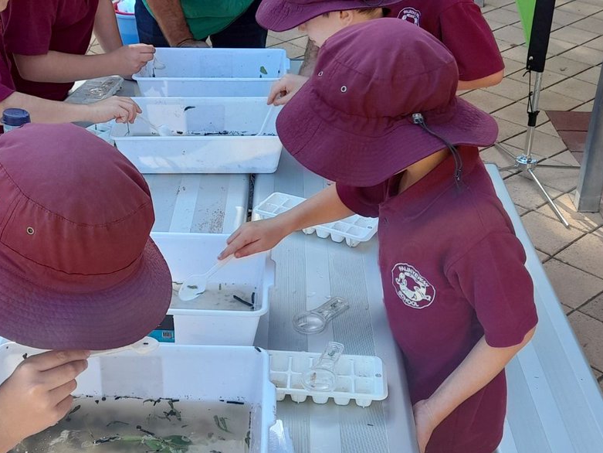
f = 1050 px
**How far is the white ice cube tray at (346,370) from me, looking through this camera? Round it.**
151 cm

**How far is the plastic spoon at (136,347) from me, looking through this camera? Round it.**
140 cm

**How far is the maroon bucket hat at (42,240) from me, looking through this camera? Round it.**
109 cm

